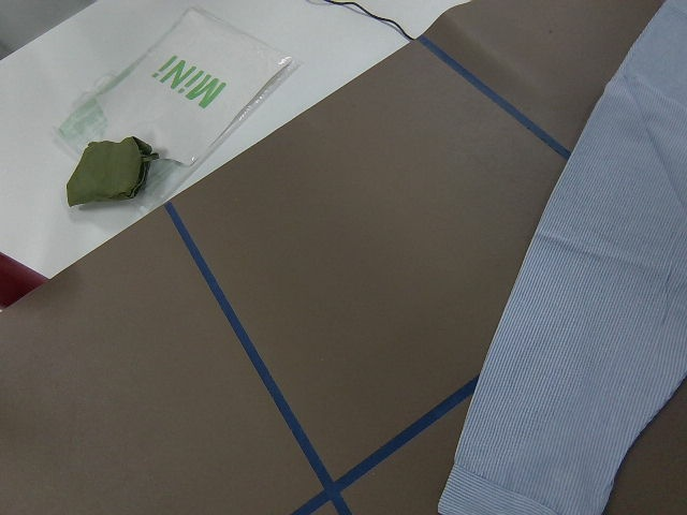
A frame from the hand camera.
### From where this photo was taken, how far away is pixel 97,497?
0.486 metres

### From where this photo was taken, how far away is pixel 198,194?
0.627 metres

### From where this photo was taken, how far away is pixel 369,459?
0.452 metres

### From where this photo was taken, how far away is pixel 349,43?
0.841 metres

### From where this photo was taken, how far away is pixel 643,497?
0.398 metres

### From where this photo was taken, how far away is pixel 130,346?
0.552 metres

